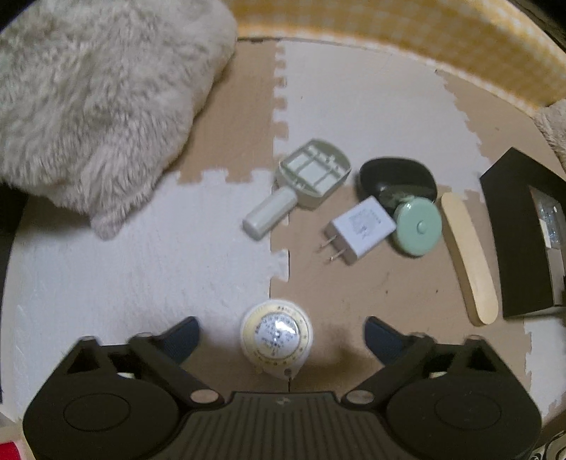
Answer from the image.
What's the distance from my viewpoint to point column 219, row 315?
a) 9.6 centimeters
b) 19.3 centimeters
c) 13.6 centimeters
d) 6.8 centimeters
-> b
Please estimate how far point column 320, row 308 lies from point column 355, row 352.
a) 1.0 centimeters
b) 2.7 centimeters
c) 1.7 centimeters
d) 4.5 centimeters
-> d
Estimate how far from the lens point column 446, row 276 is.
a) 11.8 centimeters
b) 21.0 centimeters
-> b
camera to point column 320, row 308 distance pls
a) 19.8 centimeters
b) 30.1 centimeters
-> a
Is distance camera to point column 415, row 85 smaller than 10 centimeters?
a) No
b) Yes
-> a
